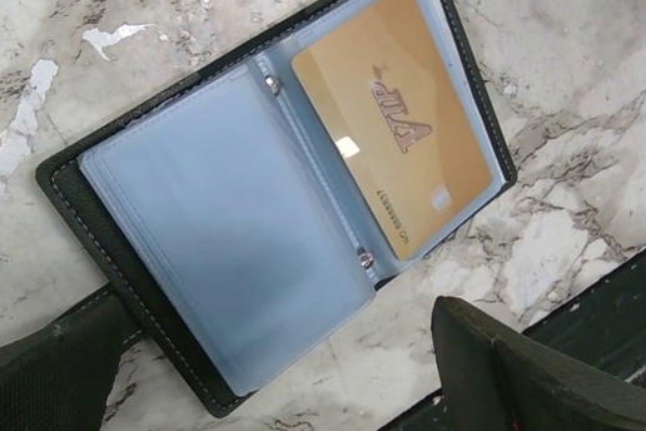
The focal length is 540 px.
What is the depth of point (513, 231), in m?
0.248
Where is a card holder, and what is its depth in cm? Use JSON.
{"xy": [204, 196], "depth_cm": 17.0}
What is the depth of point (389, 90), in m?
0.192
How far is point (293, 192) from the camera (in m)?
0.183
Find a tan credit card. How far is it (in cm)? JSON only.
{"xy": [371, 70], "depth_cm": 18.7}
